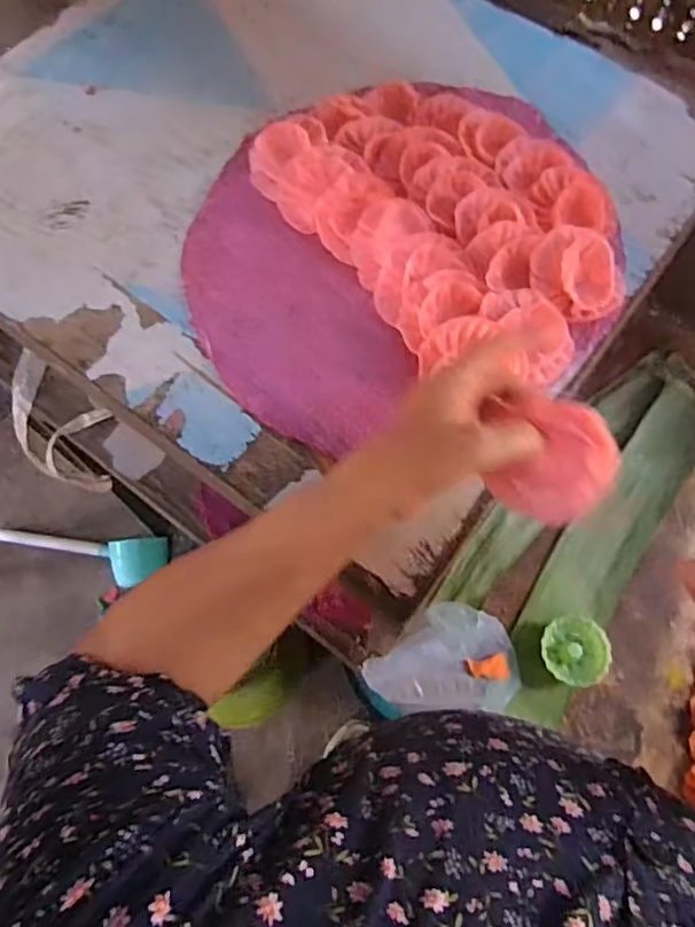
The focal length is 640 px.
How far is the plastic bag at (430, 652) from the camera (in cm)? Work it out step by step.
Opposite edges: (360, 674), (519, 675)
Physical size ≈ 14.9 cm
Size in the image = √((519 - 360)² + (675 - 674)²) = 159 px
Distance = focal length · physical size / size in the image = 640 · 14.9 / 159 = 60.0 cm
